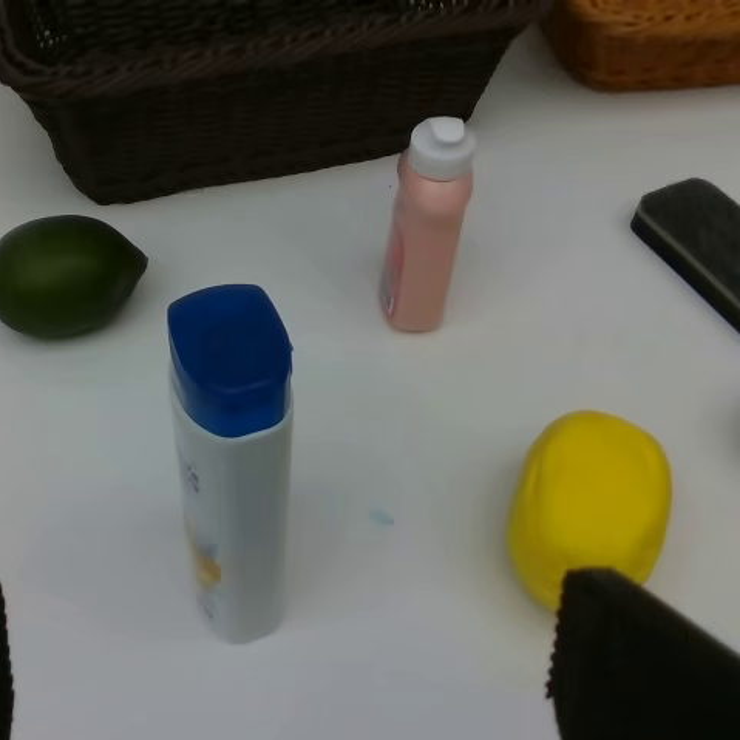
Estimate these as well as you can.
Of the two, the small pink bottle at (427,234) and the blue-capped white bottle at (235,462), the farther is the small pink bottle.
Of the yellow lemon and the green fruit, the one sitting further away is the green fruit.
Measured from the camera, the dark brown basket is 20 inches away.
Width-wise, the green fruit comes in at 3 inches.
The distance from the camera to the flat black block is 20 inches.
